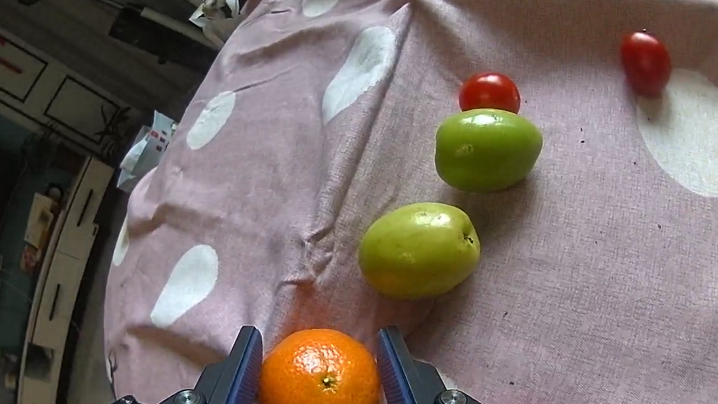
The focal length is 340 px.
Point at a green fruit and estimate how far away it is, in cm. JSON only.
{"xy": [421, 249], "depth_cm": 10.5}
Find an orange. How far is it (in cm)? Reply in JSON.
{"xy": [320, 383], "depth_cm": 10.3}
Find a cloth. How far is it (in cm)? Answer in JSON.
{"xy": [610, 303], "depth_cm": 8.3}
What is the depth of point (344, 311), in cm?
13.7
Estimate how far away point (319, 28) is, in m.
0.24
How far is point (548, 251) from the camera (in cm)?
10.5
